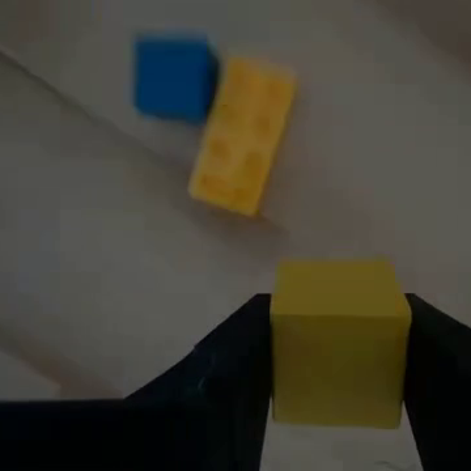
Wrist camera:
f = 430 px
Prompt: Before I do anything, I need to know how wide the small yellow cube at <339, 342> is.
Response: approx. 28 millimeters

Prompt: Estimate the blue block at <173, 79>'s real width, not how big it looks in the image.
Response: approx. 35 millimeters

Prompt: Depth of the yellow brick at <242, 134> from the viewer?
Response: approx. 185 millimeters

